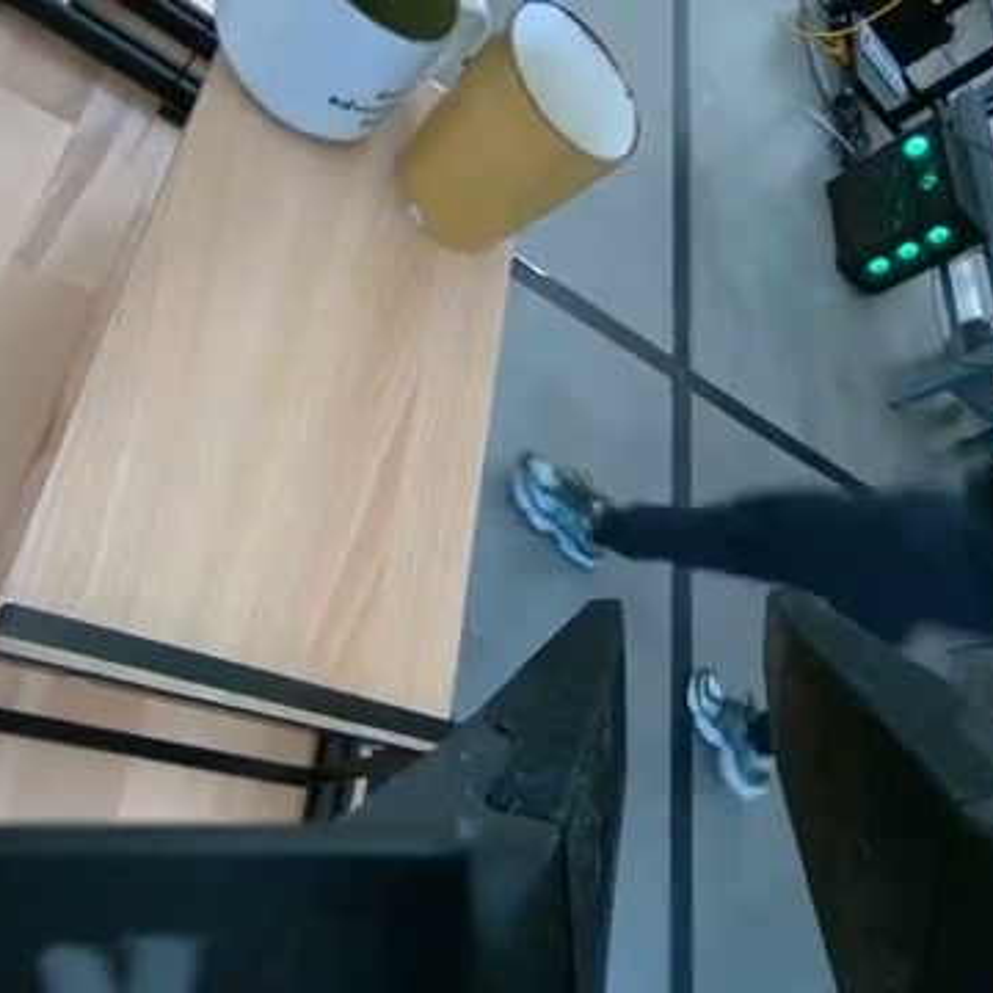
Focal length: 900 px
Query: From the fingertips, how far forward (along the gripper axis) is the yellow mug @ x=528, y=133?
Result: Roughly 39.1 centimetres.
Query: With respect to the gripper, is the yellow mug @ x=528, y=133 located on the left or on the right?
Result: Left!
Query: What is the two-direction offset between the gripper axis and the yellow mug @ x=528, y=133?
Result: Left: 4.2 centimetres / up: 6.6 centimetres.
